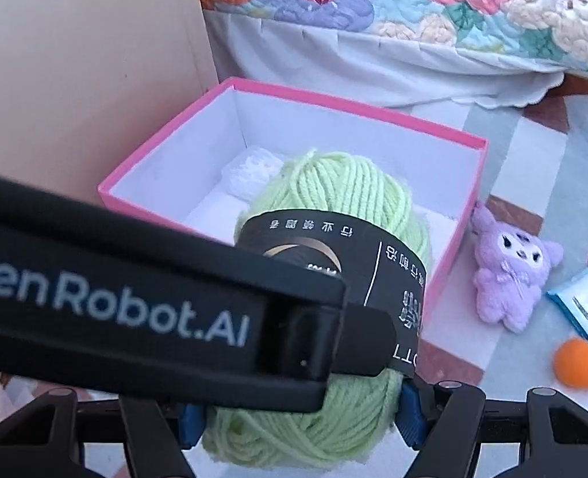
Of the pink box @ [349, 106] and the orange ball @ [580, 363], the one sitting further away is the pink box.
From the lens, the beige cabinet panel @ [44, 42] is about 30 centimeters away.
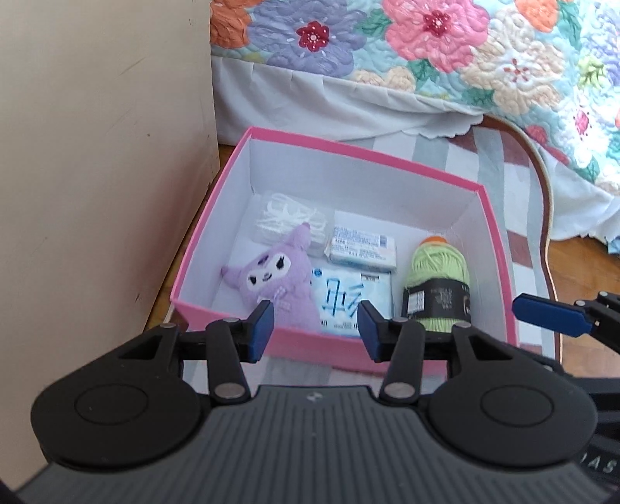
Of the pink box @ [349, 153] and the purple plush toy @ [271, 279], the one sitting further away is the pink box.
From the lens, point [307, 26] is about 30 centimeters away.
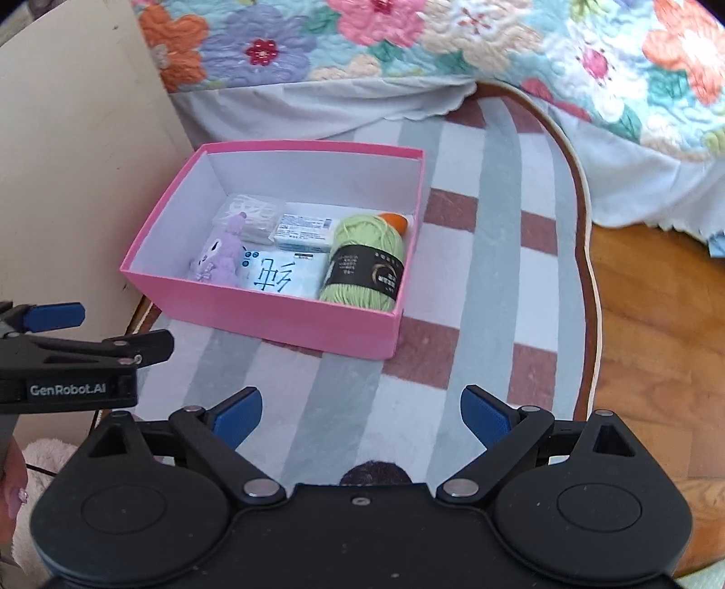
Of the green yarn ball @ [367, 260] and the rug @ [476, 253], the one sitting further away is the rug.
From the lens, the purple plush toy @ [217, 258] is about 34 centimeters away.
